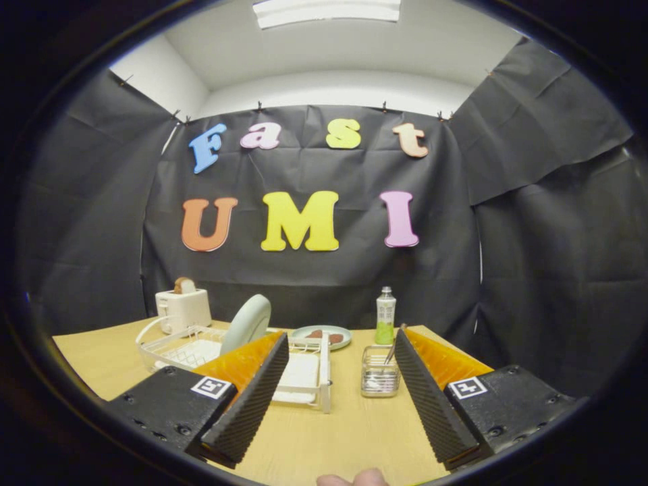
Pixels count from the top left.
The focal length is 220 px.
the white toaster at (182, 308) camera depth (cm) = 57.0
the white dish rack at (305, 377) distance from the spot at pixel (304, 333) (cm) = 31.3
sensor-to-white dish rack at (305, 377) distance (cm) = 36.9
